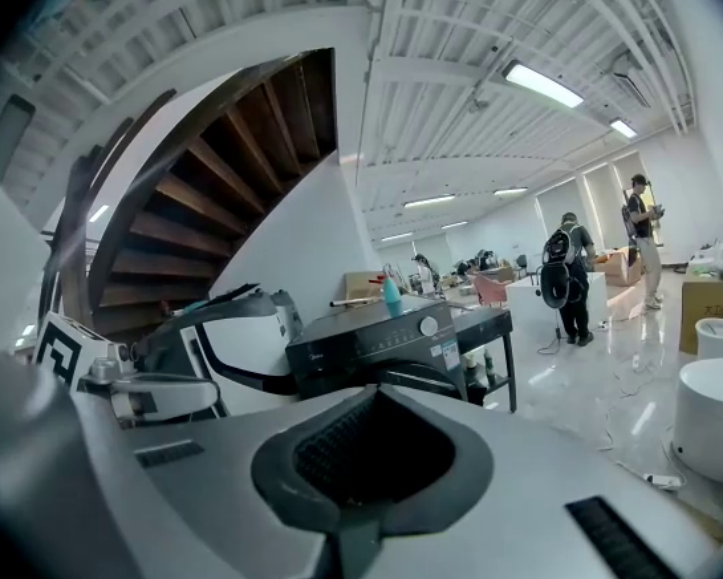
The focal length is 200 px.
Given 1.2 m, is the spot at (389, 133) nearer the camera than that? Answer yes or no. no
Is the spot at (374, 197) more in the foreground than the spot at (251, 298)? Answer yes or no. no
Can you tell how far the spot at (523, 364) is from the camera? about 1.69 m
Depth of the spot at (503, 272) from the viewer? about 3.83 m
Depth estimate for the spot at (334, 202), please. about 2.05 m
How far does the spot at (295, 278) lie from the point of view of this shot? about 1.99 m
